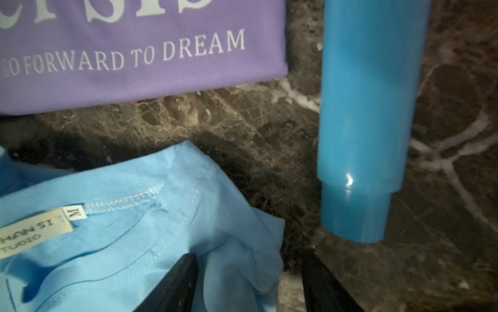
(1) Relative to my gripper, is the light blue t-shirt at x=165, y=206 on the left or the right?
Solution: left
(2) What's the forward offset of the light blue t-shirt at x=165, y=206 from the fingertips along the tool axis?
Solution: ~1.5 centimetres
